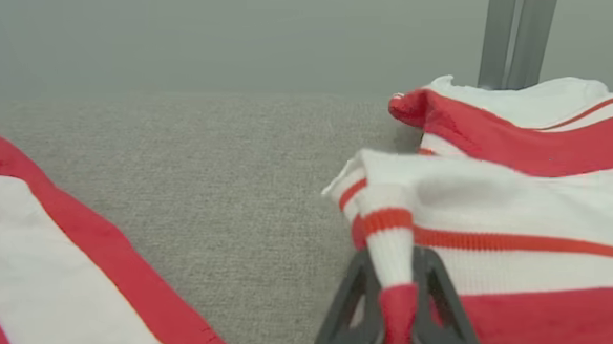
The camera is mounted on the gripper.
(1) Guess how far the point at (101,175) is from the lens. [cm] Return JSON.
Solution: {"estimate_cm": 28.9}
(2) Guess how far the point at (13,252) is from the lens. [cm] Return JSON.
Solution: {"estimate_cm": 21.7}
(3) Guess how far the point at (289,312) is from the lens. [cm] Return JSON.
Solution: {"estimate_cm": 19.5}
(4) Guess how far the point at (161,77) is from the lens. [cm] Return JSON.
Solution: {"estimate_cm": 72.1}
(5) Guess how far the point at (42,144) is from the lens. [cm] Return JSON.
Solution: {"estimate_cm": 32.9}
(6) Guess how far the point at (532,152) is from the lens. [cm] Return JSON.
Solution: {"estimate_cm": 26.6}
